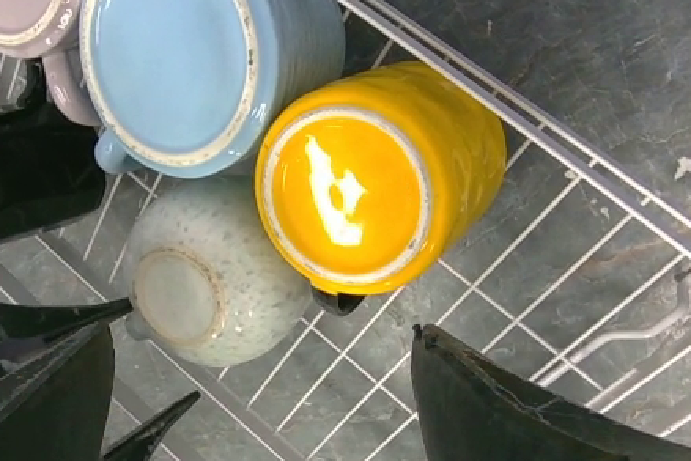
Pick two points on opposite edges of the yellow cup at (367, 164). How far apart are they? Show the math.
Real size ≈ 7.9 cm
Edge pixels: (299, 96), (449, 246)
Apparent size = √((449 - 299)² + (246 - 96)²) = 212 px
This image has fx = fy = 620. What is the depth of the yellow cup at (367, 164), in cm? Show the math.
Depth = focal length · real size / apparent size = 620 · 7.9 / 212 = 23.1 cm
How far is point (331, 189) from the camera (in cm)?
23.3
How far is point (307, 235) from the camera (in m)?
0.24
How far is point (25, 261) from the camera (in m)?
0.55
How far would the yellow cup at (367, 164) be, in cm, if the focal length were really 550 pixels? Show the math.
Depth = focal length · real size / apparent size = 550 · 7.9 / 212 = 20.5 cm
